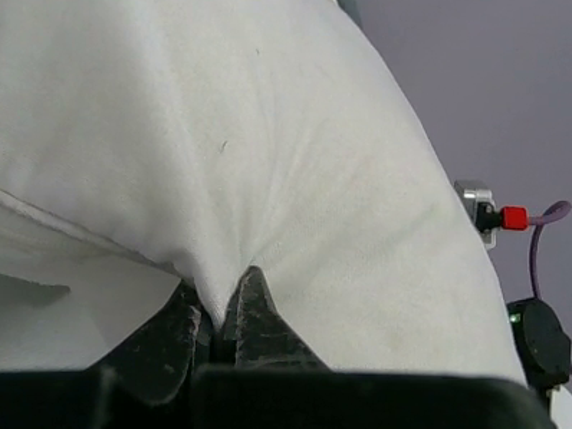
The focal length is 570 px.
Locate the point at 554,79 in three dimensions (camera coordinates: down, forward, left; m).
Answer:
(-0.173, 0.738, -0.341)

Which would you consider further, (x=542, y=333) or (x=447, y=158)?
(x=447, y=158)

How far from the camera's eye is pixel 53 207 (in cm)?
12.5

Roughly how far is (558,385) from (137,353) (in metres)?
0.462

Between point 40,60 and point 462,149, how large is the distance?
2.511ft

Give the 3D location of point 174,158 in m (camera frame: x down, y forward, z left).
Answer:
(-0.013, 0.127, 0.025)

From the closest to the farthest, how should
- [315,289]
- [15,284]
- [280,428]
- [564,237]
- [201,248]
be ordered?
[280,428]
[201,248]
[315,289]
[15,284]
[564,237]

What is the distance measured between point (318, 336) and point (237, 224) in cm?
4.2

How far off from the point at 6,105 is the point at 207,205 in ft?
0.168

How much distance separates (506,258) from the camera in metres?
0.824

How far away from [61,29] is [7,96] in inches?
0.80

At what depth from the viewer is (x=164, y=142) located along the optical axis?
0.127 m

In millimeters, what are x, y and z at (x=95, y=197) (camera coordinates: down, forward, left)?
(-4, 125, 43)

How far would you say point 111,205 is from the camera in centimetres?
12.5

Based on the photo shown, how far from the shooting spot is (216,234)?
0.419ft

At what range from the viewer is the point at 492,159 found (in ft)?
2.640

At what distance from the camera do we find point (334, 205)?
0.562 ft

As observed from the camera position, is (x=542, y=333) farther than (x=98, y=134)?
Yes

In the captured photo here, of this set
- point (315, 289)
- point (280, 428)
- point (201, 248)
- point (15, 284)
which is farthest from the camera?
point (15, 284)

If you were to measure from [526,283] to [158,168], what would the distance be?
78.9 centimetres

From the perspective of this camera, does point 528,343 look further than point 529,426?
Yes

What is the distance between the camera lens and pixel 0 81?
12.4 cm

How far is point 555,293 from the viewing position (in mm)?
795
